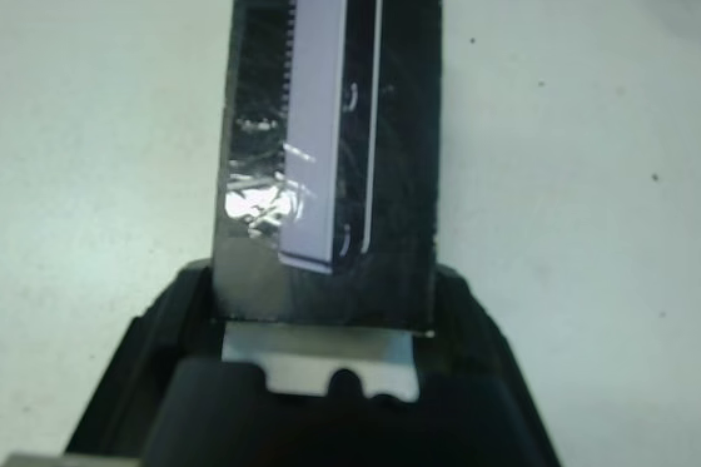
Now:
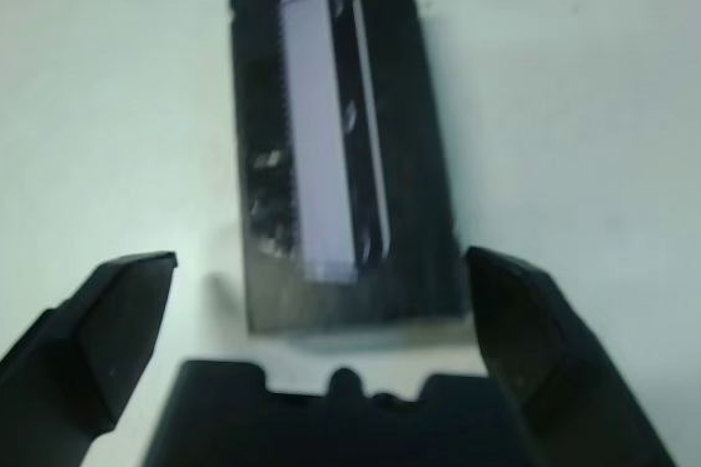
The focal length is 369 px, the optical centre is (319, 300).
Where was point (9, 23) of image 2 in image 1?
out of view
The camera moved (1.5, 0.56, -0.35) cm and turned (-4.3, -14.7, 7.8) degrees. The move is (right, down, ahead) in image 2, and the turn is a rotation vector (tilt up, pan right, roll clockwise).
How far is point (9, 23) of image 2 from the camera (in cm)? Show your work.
Same point in image 1: out of view, so can't triangulate
Depth ≈ 14.9 cm
